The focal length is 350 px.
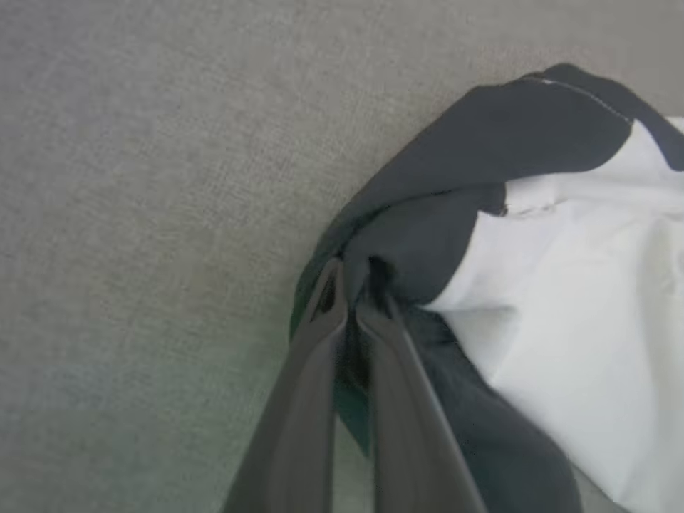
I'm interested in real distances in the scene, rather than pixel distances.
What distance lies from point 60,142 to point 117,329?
2.85 inches

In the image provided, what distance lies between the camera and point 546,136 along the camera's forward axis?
132mm

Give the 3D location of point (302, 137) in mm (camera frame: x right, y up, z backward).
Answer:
(-16, 48, -138)

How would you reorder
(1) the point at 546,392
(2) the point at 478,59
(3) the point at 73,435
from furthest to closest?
(2) the point at 478,59 > (1) the point at 546,392 > (3) the point at 73,435

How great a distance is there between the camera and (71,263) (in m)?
0.117

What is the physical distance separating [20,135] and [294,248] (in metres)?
0.109

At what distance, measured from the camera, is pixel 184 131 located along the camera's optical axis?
131 millimetres

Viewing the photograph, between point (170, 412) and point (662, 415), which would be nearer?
point (170, 412)

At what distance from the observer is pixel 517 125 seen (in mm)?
134

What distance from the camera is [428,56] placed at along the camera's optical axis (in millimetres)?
159

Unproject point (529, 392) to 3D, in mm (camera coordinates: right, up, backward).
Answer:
(73, -53, -135)

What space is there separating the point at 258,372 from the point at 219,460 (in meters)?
0.032

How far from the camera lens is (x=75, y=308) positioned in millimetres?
116

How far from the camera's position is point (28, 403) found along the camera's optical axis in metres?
0.111

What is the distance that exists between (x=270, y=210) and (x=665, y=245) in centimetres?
18.0

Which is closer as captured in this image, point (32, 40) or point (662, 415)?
point (32, 40)

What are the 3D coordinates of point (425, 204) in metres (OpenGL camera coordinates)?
(0.028, 0.017, -0.115)

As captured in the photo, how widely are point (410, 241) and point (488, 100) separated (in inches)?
3.21

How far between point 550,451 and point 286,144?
0.156 metres

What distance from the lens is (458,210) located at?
0.112 meters

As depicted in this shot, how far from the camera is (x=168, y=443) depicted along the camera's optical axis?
0.384ft

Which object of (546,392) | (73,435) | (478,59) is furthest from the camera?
(478,59)

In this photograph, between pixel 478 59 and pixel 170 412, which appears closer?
pixel 170 412
